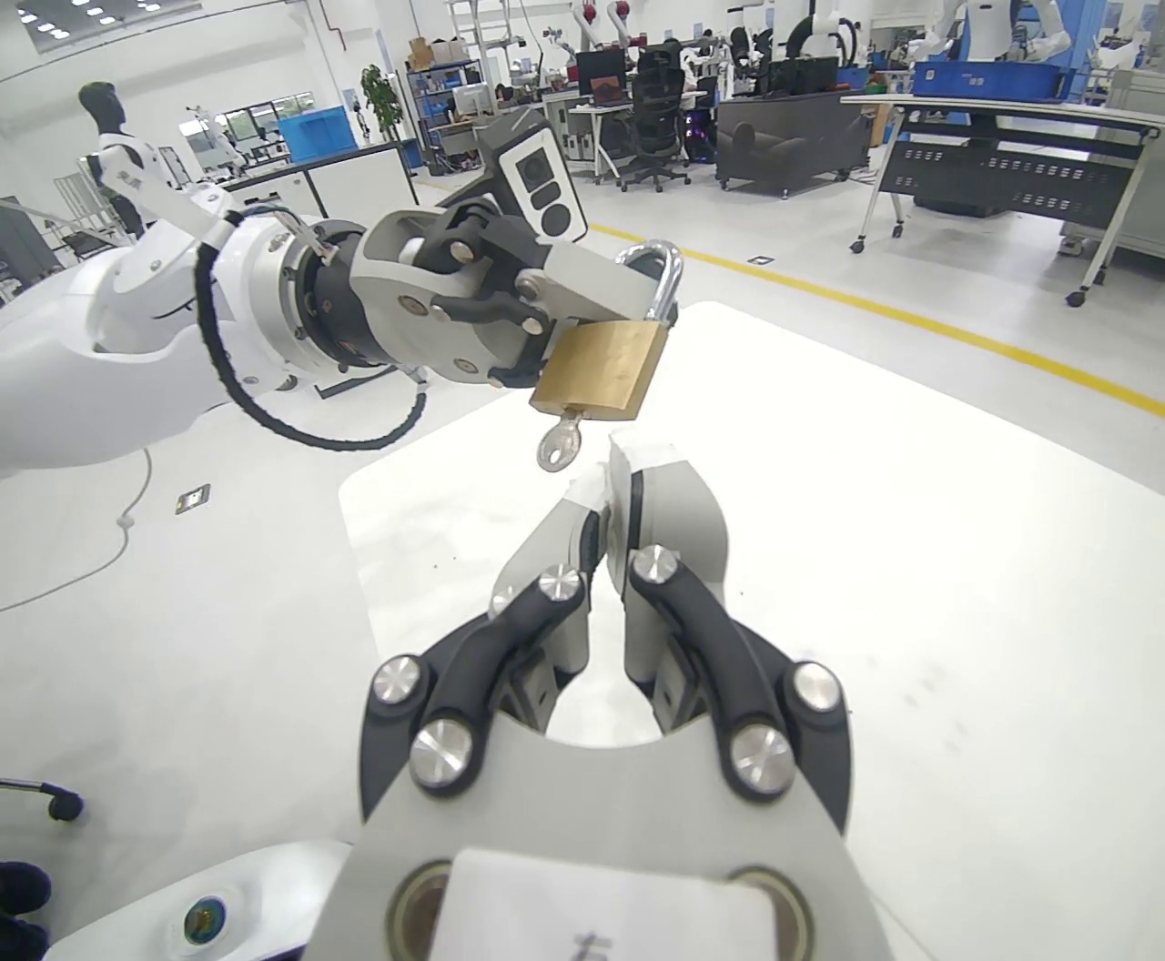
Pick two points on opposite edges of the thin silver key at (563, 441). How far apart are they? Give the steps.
Real size ≈ 2.0 cm
Opposite edges: (540, 467), (578, 426)
Size in pixels = √((578 − 540)² + (467 − 426)²) = 56 px
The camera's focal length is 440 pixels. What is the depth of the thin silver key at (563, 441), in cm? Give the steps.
Depth = focal length × real size / size in pixels = 440 × 2.0 / 56 = 15.7 cm
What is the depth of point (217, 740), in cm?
108.6
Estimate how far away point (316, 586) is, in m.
1.423
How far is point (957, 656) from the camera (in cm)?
27.3
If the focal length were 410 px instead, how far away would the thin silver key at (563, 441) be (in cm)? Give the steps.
Depth = focal length × real size / size in pixels = 410 × 2.0 / 56 = 14.6 cm
